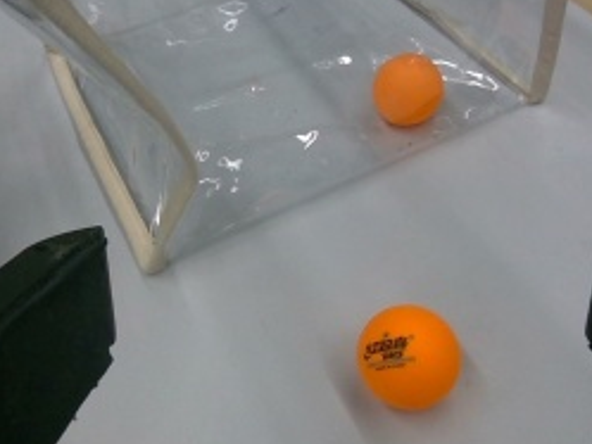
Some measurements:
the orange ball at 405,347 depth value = 19cm.
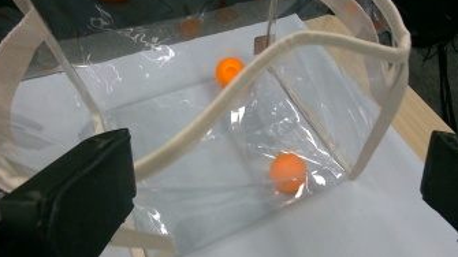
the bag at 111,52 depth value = 38cm.
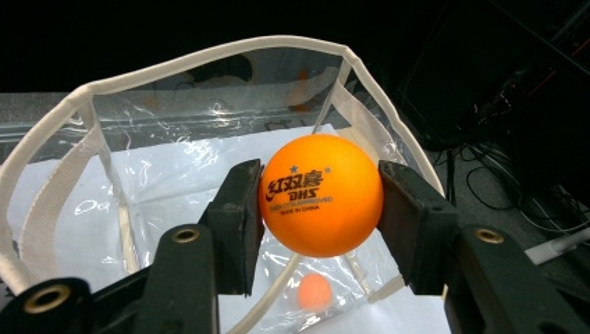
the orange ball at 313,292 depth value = 32cm.
